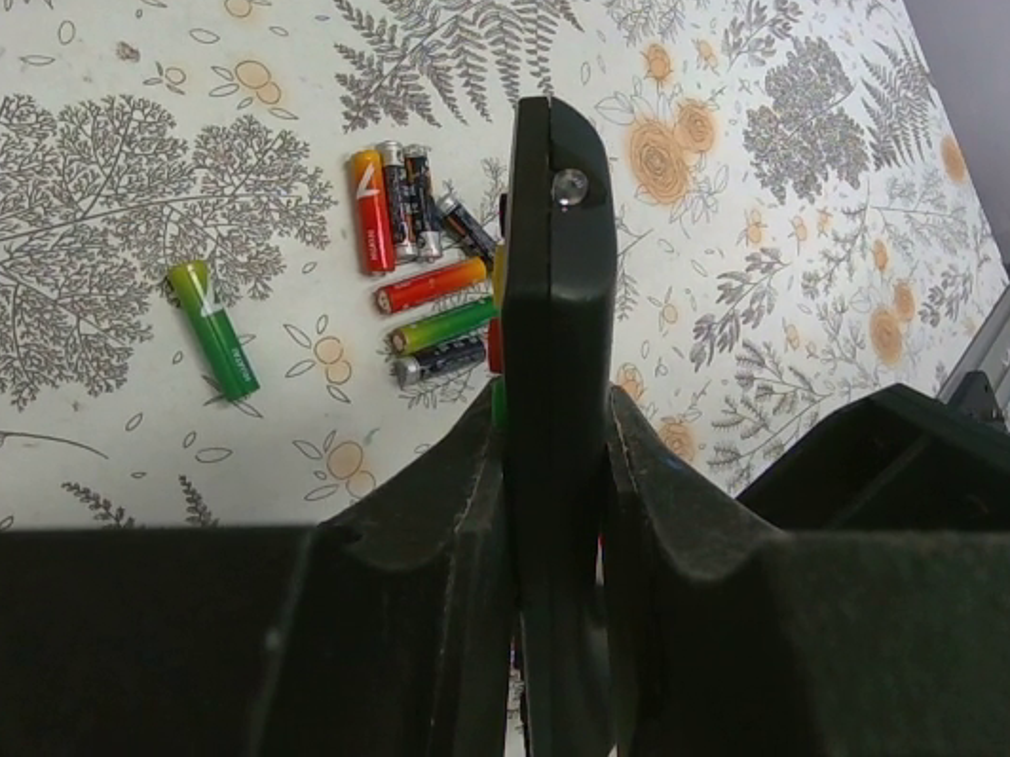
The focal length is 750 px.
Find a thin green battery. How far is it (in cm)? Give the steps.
Location: (188, 277)
Edges: (184, 264), (242, 396)
Apparent span = sqrt((242 - 184)**2 + (396 - 264)**2) = 144 px
Actual span ~ 4.2 cm
Distance from the camera = focal length * actual span / apparent span = 750 * 4.2 / 144 = 21.9 cm
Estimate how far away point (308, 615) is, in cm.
3.6
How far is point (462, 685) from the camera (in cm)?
6.2
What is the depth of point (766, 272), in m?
0.414
